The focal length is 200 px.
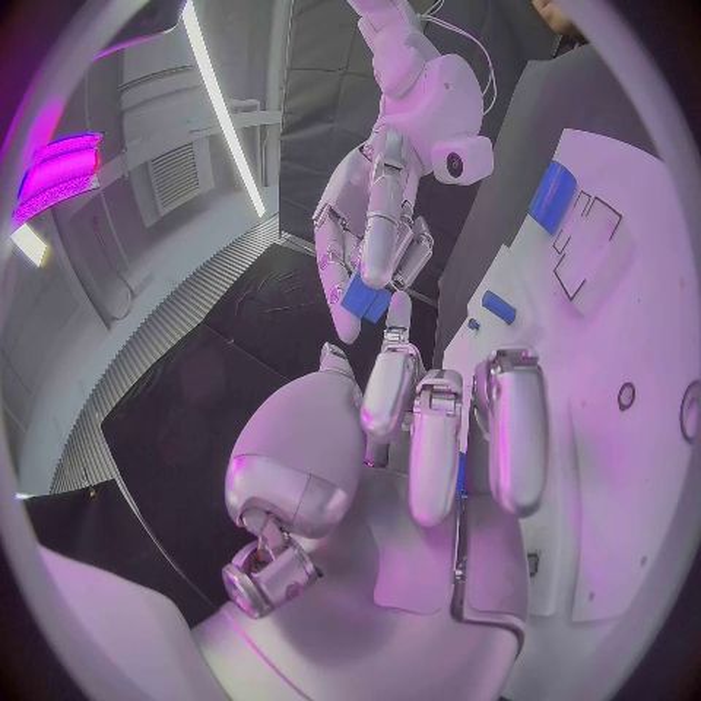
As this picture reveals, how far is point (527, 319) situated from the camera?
15.1 centimetres

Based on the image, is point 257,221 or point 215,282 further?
point 257,221

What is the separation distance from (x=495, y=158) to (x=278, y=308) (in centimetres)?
107.3

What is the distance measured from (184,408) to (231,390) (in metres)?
0.25

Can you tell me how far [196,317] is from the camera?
1.00m

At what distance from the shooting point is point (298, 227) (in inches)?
50.44

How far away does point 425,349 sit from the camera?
1.02 meters

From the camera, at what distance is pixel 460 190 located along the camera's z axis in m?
0.81

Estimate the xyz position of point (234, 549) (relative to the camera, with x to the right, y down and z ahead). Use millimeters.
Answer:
(-391, 521, 454)

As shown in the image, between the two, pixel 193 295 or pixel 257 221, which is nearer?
pixel 193 295

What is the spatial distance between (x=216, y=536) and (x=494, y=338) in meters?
0.88

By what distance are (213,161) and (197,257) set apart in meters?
1.17

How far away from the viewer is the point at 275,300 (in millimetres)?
1067

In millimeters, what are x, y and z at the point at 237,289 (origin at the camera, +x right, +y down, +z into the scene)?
(-731, -312, 1096)

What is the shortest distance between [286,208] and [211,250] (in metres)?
0.81

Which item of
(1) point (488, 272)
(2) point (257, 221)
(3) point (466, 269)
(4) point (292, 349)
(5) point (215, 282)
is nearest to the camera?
(1) point (488, 272)

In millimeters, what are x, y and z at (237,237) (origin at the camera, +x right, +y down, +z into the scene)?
(-1026, -811, 1461)

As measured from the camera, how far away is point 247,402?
0.76 m

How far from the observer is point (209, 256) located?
1.35 m

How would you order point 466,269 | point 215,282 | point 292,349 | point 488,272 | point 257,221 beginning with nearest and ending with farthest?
point 488,272
point 466,269
point 292,349
point 215,282
point 257,221

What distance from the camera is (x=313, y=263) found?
49.47 inches

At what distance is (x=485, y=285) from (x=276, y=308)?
3.289 feet
